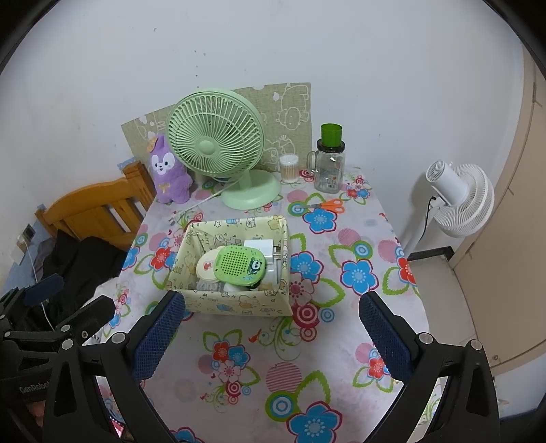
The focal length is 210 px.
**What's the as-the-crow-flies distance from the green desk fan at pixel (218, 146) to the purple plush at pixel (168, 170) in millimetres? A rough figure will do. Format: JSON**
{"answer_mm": 261}

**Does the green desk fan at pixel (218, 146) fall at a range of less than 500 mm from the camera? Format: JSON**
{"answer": true}

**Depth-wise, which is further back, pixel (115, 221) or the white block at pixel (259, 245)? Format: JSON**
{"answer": "pixel (115, 221)"}

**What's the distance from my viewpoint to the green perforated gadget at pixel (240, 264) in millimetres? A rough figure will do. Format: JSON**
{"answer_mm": 366}

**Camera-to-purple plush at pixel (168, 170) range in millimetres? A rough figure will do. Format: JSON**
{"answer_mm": 544}

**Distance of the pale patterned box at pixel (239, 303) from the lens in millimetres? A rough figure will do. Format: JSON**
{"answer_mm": 303}

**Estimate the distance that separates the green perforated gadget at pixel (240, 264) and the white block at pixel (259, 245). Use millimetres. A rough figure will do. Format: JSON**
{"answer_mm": 52}

